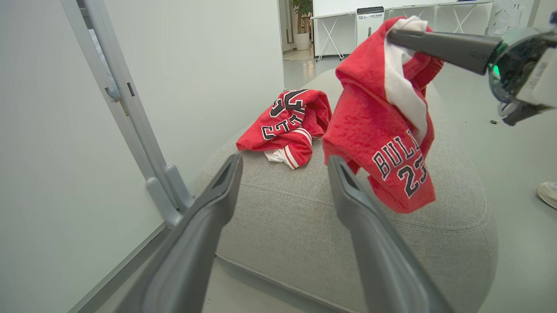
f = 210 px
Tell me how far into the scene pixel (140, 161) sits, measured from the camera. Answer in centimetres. Close to 57.2 cm.
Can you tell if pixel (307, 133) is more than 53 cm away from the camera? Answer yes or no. No
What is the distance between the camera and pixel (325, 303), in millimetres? Estimated at 403 mm.
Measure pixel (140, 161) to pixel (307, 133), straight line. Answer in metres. It comes to 0.468 m.
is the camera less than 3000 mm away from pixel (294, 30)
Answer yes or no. No
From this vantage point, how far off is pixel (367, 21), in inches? Depth: 97.3 in.
